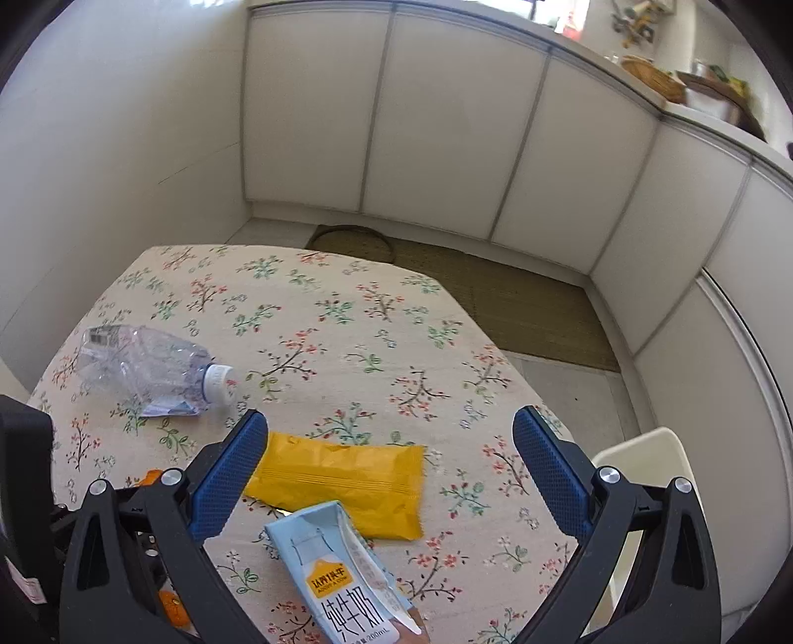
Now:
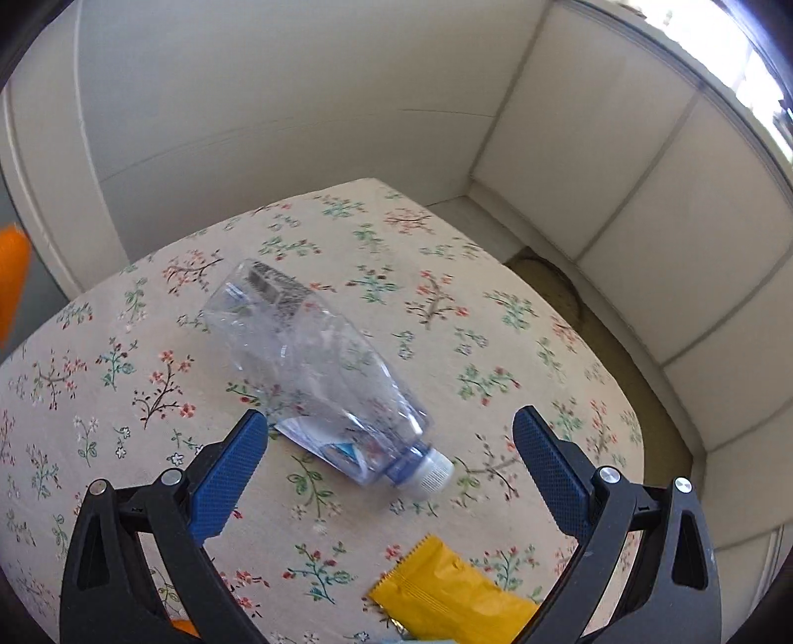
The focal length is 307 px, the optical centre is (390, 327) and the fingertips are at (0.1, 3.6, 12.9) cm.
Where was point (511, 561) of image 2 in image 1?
[344, 422]
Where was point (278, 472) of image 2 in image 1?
[154, 442]
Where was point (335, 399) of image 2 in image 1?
[161, 378]
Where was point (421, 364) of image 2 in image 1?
[205, 332]
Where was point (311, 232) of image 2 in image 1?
[122, 303]
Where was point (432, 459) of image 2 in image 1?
[210, 370]
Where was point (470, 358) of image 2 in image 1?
[237, 311]
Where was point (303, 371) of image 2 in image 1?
[137, 372]
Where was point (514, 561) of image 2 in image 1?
[347, 420]
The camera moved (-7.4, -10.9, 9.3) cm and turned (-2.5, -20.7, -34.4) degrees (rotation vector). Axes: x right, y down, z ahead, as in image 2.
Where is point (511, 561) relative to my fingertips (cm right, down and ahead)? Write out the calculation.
Same point in image 1: (344, 422)
Lens distortion: too large to triangulate
Depth by eye ≈ 15.8 cm
Right of the camera ≈ 8.6 cm
Down from the camera ≈ 16.6 cm
Offset = (right, down, depth) - fingertips = (8.6, 16.6, 15.8) - (0.1, 3.6, 12.9) = (8.5, 13.0, 2.9) cm
If I closed now, would that point be between the fingertips? no
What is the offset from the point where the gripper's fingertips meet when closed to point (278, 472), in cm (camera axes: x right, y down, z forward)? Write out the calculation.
Same point in image 1: (154, 442)
Lens distortion: too large to triangulate
Depth by eye ≈ 16.4 cm
Right of the camera ≈ -6.9 cm
Down from the camera ≈ 8.8 cm
Offset = (right, down, depth) - fingertips = (-6.9, 8.8, 16.4) - (0.1, 3.6, 12.9) = (-7.0, 5.2, 3.5) cm
If I closed now, would that point be between the fingertips? no
